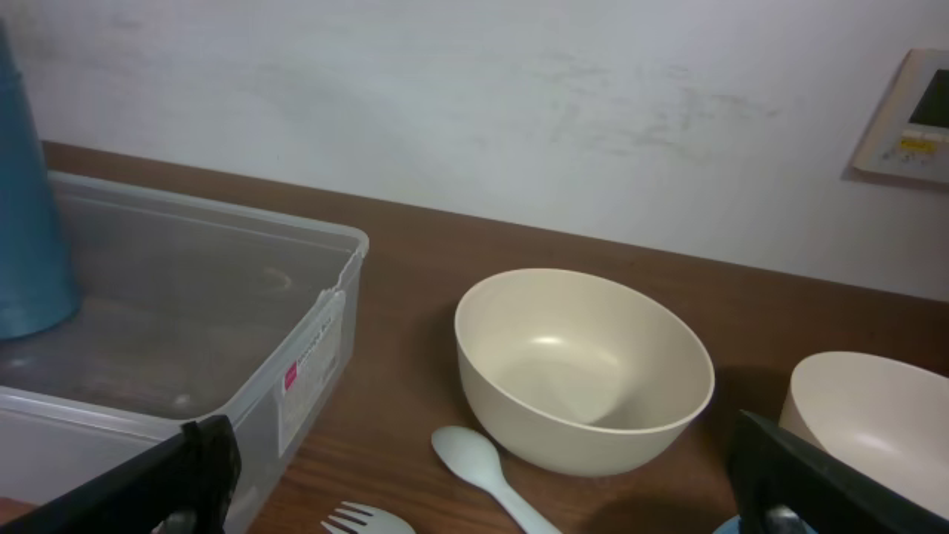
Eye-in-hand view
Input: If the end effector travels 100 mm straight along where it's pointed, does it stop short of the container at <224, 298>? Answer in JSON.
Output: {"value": true}
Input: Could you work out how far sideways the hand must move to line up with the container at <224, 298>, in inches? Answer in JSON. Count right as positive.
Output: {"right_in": -7.6}
